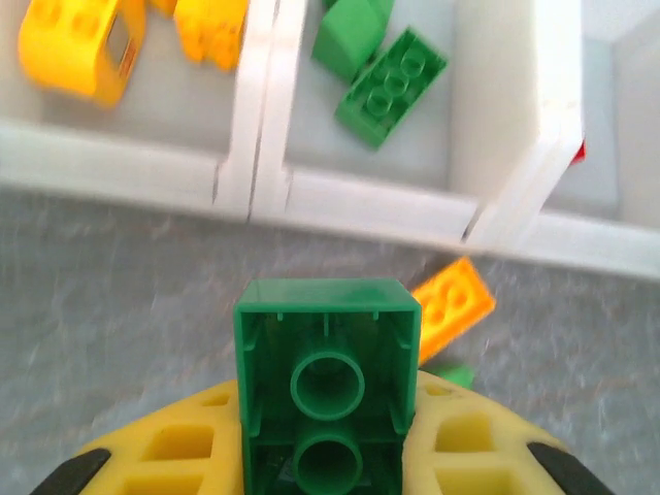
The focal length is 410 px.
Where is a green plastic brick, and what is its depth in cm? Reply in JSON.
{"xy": [328, 348], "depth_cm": 6.7}
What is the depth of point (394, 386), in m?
0.076
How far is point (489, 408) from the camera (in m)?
0.071
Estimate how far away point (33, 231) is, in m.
0.196
